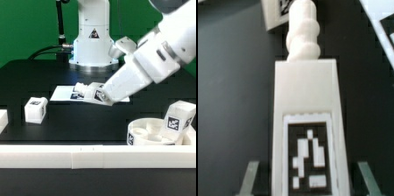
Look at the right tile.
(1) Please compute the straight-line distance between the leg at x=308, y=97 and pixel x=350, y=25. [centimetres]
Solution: 13.5
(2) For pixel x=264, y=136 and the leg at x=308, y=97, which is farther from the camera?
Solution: pixel x=264, y=136
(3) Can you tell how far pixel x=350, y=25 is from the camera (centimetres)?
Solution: 20.5
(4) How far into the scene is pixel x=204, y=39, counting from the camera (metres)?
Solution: 0.201
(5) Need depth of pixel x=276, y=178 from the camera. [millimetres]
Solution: 98
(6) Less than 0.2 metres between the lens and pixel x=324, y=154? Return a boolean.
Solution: True
